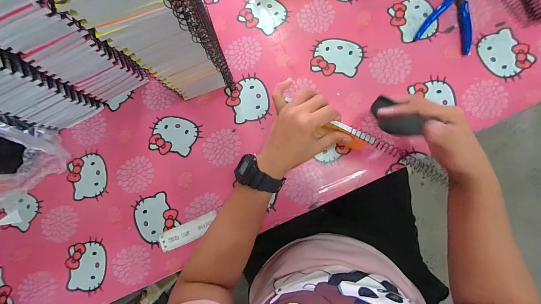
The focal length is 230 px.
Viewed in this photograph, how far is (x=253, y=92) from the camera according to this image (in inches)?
16.02

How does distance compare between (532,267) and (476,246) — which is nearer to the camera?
(476,246)

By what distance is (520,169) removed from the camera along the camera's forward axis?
1.12 metres

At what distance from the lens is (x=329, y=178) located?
377 mm

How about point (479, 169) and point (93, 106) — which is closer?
point (479, 169)

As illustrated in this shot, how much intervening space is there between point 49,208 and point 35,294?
14.6 centimetres

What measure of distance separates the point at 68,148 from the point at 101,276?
23.5cm

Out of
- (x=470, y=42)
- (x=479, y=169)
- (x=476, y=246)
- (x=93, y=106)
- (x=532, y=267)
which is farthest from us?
(x=532, y=267)

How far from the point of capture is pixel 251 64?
16.32 inches

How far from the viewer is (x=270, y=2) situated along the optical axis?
425 millimetres

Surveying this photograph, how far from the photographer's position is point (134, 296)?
2.367 ft

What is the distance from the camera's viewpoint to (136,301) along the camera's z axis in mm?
723

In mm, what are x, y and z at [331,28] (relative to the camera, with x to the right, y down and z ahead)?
(109, -221, 408)

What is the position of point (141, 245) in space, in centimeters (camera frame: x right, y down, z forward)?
(-21.9, 15.9, 38.9)

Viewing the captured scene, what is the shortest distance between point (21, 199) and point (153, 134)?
0.26 m

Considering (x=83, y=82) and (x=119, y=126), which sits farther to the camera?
(x=119, y=126)

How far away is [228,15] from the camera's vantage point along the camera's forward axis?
430mm

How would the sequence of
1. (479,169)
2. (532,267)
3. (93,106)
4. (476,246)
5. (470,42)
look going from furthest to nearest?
(532,267) > (93,106) > (470,42) > (476,246) > (479,169)

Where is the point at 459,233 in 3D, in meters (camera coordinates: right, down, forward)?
(0.254, 0.110, 0.307)

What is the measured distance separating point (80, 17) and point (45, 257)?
1.432 feet

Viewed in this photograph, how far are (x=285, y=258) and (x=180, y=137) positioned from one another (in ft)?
0.94

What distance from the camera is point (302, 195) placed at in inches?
14.81

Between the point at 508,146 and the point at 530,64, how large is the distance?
1103mm
